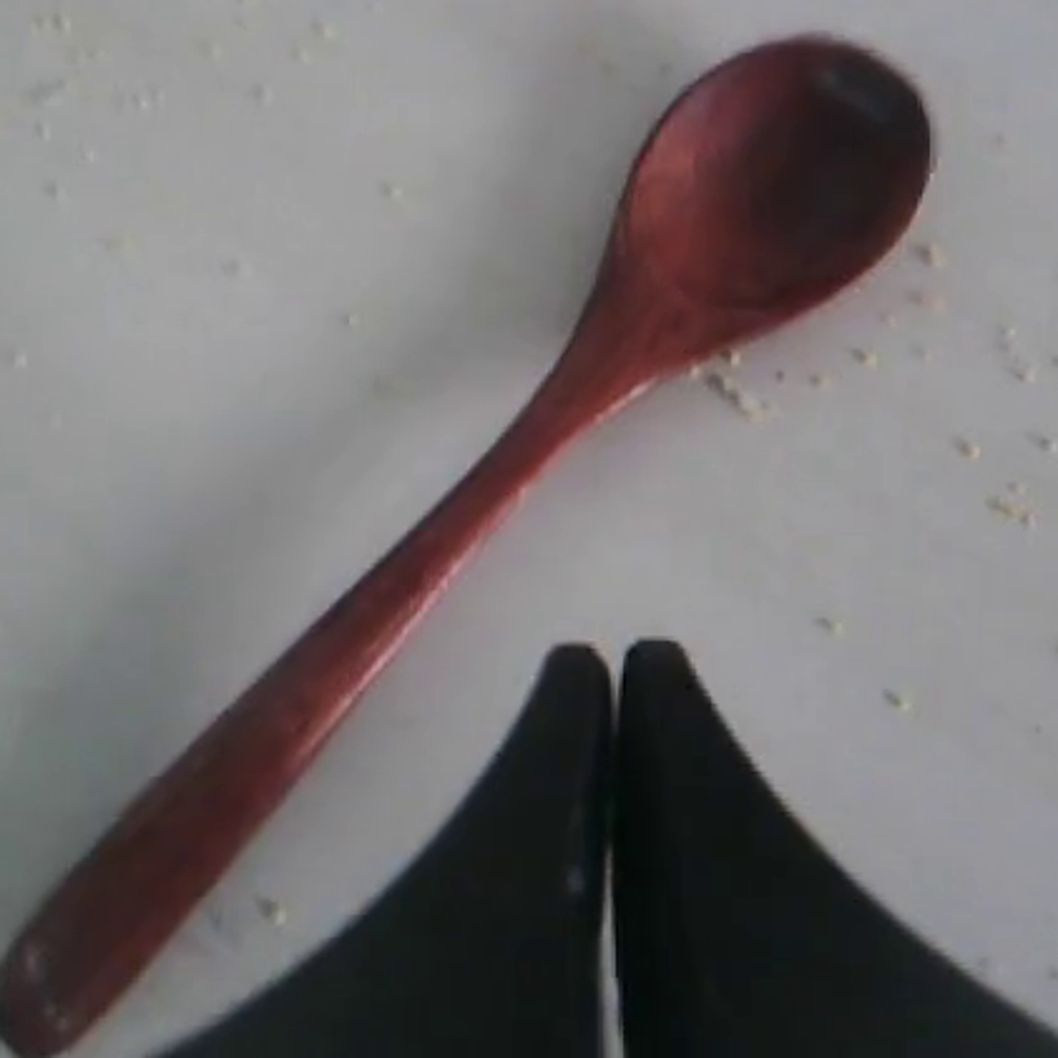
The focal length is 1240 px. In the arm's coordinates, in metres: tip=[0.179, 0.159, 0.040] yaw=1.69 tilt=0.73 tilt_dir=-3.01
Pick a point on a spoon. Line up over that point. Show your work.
Spoon: at (777, 177)
Spot straight below the gripper: (612, 774)
Error right in the picture ≈ 0.025 m
Error up in the picture ≈ 0.090 m
Picture right, in the arm's axes = (cos(yaw), sin(yaw)) = (cos(1.69), sin(1.69)) = (-0.119, 0.993)
Picture up, in the arm's axes = (-sin(yaw), cos(yaw)) = (-0.993, -0.119)
Move = error right * picture right + error up * picture up = 0.025 * (-0.119, 0.993) + 0.090 * (-0.993, -0.119) = (-0.092, 0.014) m
Goal = tip + move = (0.179, 0.159) + (-0.092, 0.014) = (0.087, 0.173) m
Distance to move = sqrt((-0.092)^2 + 0.014^2) = 0.093 m
Lined up already (within 0.02 m)? 0.093 >= 0.02, so no
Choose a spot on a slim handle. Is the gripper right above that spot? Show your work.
Slim handle: at (164, 855)
Spot straight below the gripper: (612, 774)
Error right in the picture ≈ -0.056 m
Error up in the picture ≈ -0.011 m
Picture right, in the arm's axes = (cos(yaw), sin(yaw)) = (cos(1.69), sin(1.69)) = (-0.119, 0.993)
Picture up, in the arm's axes = (-sin(yaw), cos(yaw)) = (-0.993, -0.119)
Move = error right * picture right + error up * picture up = -0.056 * (-0.119, 0.993) + (-0.011) * (-0.993, -0.119) = (0.018, -0.054) m
Goal = tip + move = (0.179, 0.159) + (0.018, -0.054) = (0.197, 0.105) m
Distance to move = sqrt(0.018^2 + (-0.054)^2) = 0.057 m
Lined up (within 0.02 m)? 0.057 >= 0.02, so no
